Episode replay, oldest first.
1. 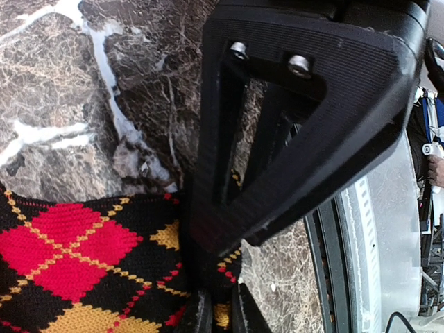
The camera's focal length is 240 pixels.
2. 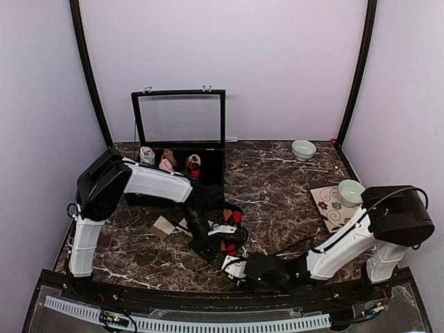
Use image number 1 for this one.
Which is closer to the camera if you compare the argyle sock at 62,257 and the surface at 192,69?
The argyle sock at 62,257, I think.
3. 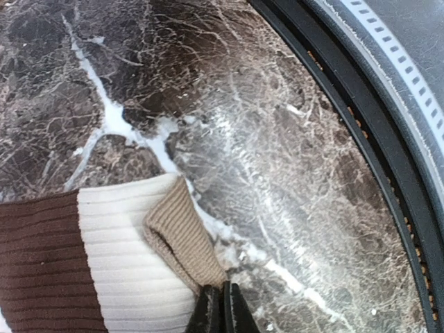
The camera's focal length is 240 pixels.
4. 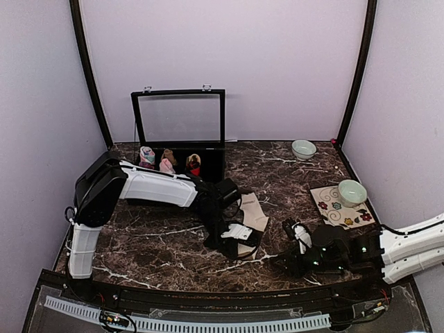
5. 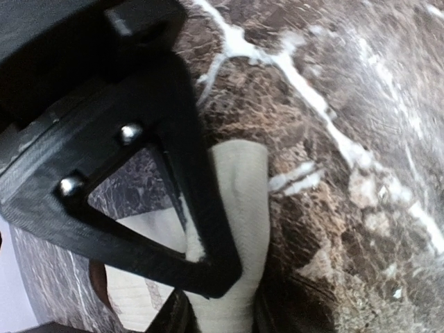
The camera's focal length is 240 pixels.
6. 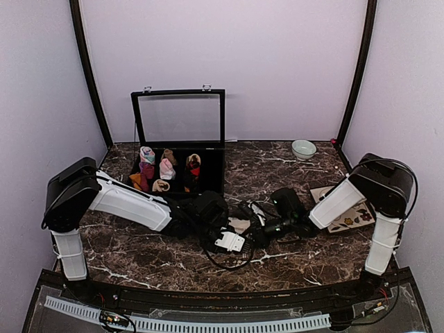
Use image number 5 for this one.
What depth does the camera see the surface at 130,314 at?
The surface at 130,314 sits about 131 millimeters away.
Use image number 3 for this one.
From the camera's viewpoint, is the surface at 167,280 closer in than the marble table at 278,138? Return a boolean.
true
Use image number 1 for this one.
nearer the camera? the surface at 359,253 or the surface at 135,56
The surface at 135,56 is closest.
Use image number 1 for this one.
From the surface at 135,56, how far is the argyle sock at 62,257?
roughly 89 millimeters
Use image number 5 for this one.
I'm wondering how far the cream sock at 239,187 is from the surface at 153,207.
approx 64 millimeters
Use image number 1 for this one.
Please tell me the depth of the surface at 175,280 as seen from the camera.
Its depth is about 84 millimeters.
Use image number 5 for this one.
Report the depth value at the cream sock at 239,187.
Close to 82 millimeters.
